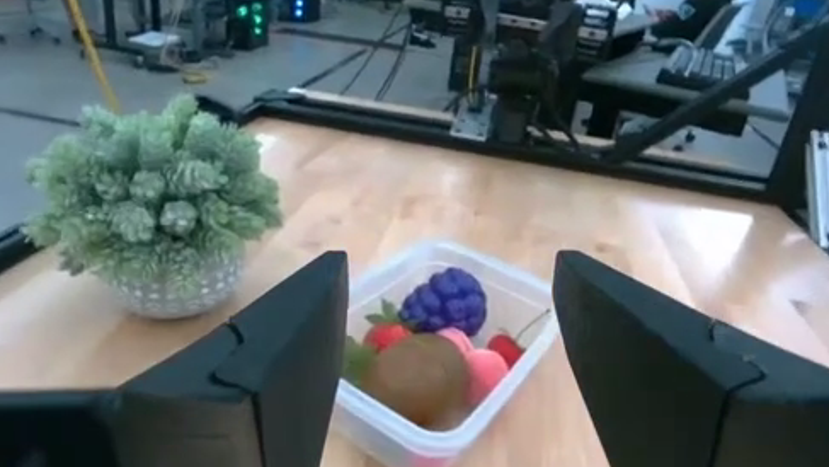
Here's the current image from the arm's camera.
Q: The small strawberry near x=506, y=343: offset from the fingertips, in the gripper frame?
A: Right: 57 millimeters, then down: 173 millimeters, then forward: 217 millimeters
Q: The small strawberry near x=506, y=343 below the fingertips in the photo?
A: Yes
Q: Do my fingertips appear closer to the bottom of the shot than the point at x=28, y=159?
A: Yes
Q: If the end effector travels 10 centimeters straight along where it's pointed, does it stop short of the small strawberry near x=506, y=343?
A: Yes
